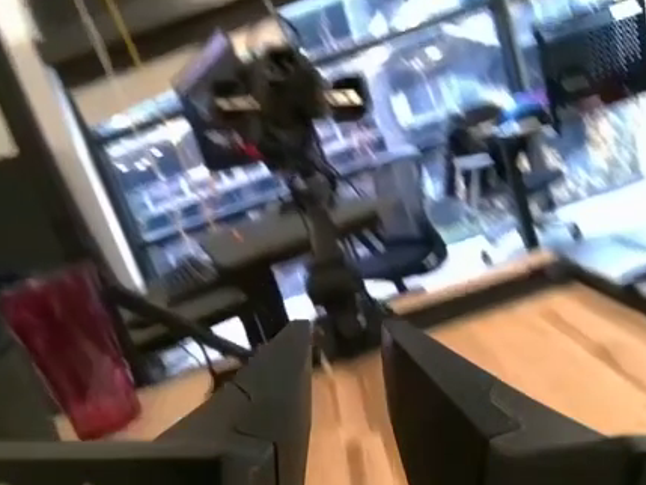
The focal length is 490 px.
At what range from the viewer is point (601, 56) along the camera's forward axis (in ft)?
7.402

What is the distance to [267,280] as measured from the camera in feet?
3.829

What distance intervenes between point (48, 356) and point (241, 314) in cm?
72.8

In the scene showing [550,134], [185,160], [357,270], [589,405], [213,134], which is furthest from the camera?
[185,160]

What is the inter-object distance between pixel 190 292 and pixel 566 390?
37.26 inches

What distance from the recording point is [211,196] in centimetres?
372.8

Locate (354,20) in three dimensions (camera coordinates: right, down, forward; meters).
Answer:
(0.228, -1.632, 3.649)

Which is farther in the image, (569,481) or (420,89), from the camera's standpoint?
(420,89)

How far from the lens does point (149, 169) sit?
12.014 ft

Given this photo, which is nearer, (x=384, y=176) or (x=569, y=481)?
(x=569, y=481)

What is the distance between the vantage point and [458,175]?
361.5 cm

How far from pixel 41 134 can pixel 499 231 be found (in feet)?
11.400

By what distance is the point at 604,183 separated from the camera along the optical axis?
3.689 m

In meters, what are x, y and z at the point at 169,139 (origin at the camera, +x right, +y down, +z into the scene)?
(-1.147, -0.767, 3.628)

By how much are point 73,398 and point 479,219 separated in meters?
3.474

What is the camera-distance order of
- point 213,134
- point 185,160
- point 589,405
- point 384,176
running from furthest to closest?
point 185,160
point 384,176
point 213,134
point 589,405

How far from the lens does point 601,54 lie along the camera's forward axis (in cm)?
225.6

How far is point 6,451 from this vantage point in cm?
3.4

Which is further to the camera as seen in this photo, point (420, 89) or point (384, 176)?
point (420, 89)

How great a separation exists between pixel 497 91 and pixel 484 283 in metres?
3.306

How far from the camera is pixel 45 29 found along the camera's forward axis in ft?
11.154

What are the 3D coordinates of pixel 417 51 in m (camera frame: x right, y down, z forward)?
(0.698, -1.409, 3.687)

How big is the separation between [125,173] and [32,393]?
3640 millimetres
